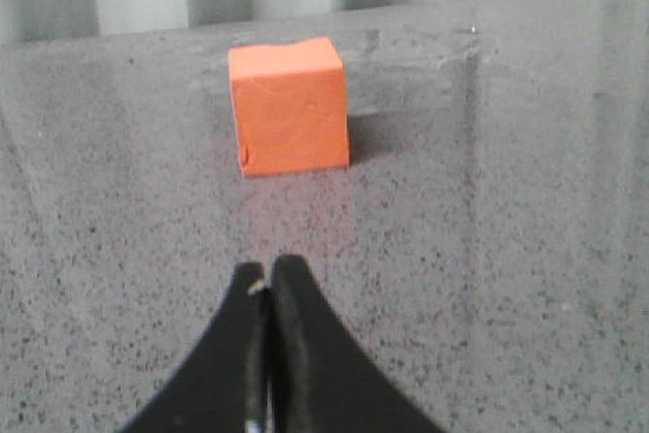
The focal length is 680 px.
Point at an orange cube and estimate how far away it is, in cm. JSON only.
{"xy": [289, 88], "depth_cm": 35.5}
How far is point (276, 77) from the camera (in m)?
0.353
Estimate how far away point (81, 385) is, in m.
0.238
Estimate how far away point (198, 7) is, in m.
0.725
